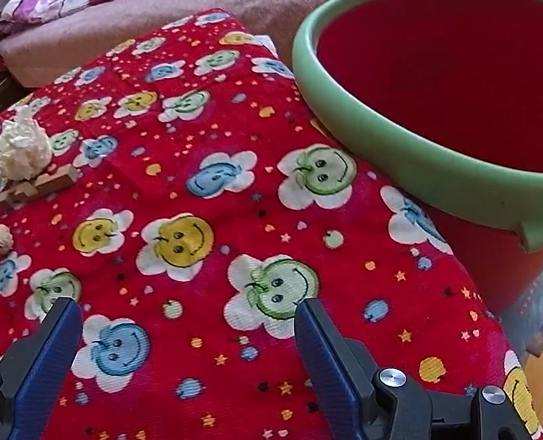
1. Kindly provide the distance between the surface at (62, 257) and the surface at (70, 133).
140 millimetres.
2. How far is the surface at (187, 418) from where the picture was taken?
118 millimetres.
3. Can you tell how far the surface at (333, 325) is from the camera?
100 millimetres.
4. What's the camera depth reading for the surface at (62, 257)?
182 millimetres.
